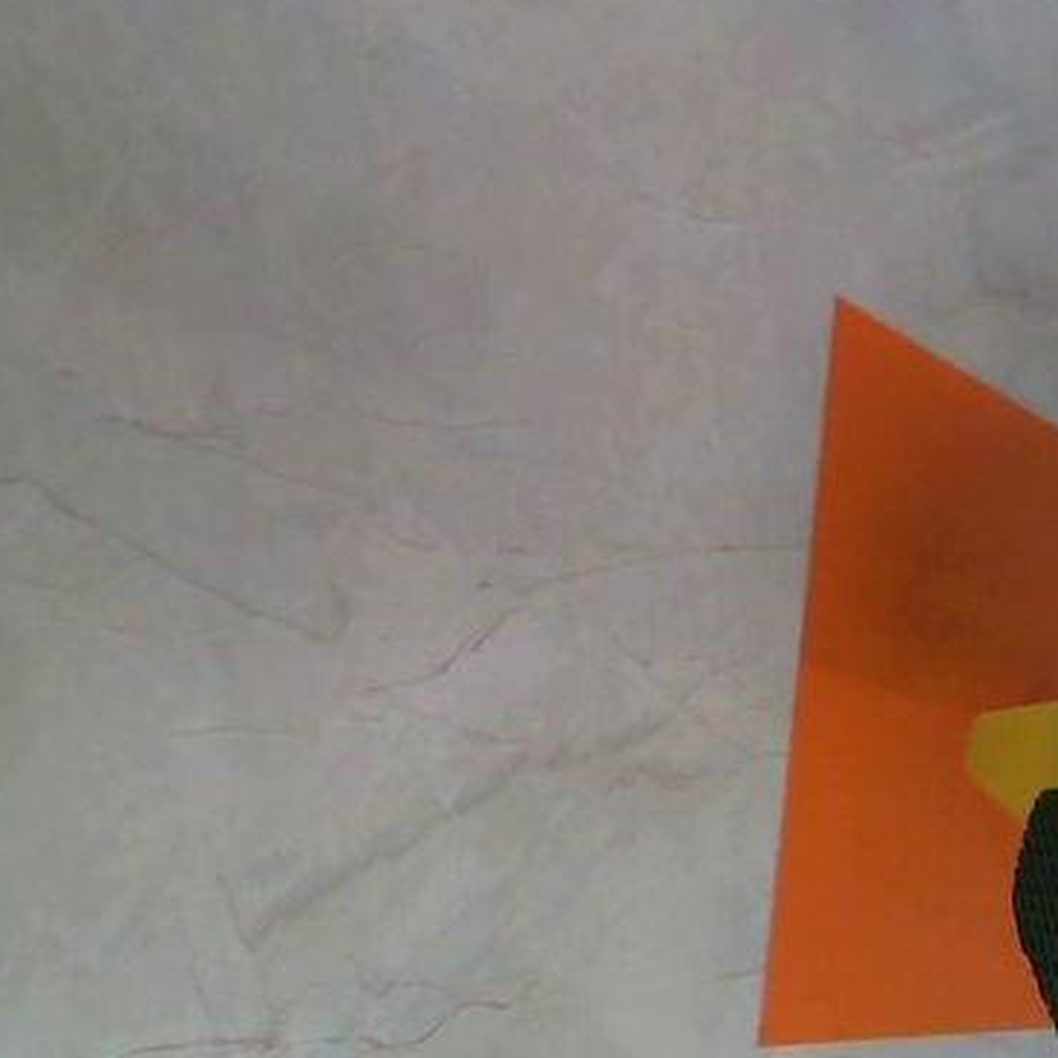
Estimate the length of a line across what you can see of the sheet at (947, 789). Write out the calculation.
True span ≈ 19.0 cm
Edges: (922, 1035), (990, 387)
Apparent span = √((990 - 922)² + (1035 - 387)²) = 652 px
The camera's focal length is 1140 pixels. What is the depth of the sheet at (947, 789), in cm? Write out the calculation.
Distance from the camera = focal length · true span / apparent span = 1140 · 19.0 / 652 = 33.2 cm
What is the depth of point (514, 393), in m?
0.23
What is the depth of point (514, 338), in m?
0.24
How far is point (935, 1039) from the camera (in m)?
0.31
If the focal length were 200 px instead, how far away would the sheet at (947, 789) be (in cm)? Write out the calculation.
Distance from the camera = focal length · true span / apparent span = 200 · 19.0 / 652 = 5.8 cm
